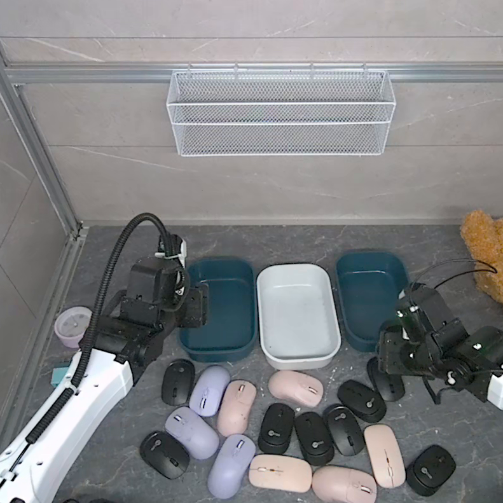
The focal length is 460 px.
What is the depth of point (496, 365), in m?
0.541
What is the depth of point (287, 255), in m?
1.165
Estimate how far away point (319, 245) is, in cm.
119.0
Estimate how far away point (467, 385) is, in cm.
56.4
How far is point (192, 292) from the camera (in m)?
0.723
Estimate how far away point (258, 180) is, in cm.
117.0
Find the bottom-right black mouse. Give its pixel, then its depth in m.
(429, 467), 0.817 m
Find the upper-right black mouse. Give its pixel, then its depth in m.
(360, 402), 0.899 m
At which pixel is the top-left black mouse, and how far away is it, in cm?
(178, 380), 92.2 cm
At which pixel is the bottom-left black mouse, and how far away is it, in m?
(170, 458), 0.829 m
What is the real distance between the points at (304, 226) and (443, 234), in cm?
36.8
